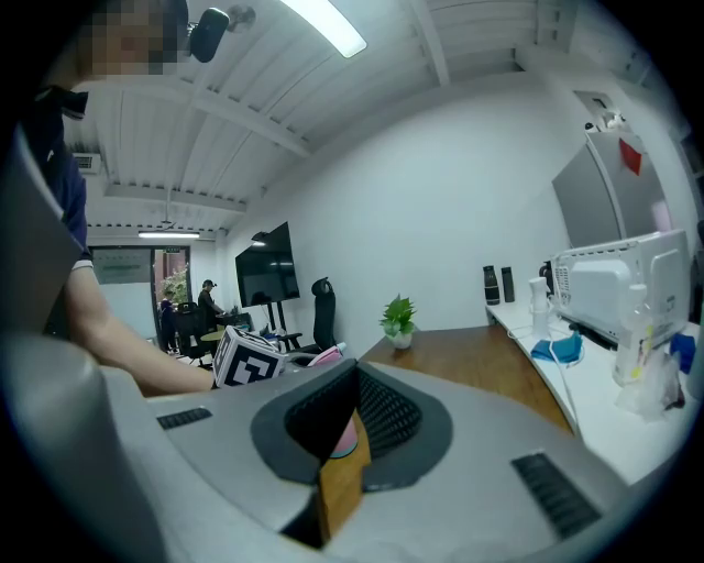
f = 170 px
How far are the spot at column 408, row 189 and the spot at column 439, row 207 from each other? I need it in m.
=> Approximately 0.279 m.
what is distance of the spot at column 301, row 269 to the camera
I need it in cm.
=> Around 186.1 cm.
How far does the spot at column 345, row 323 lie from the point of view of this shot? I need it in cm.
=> I'd estimate 155.9 cm.
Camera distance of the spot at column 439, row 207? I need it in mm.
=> About 1045 mm.
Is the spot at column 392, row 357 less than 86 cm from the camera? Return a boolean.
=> True
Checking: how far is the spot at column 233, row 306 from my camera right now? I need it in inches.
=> Depth: 127.1 in.
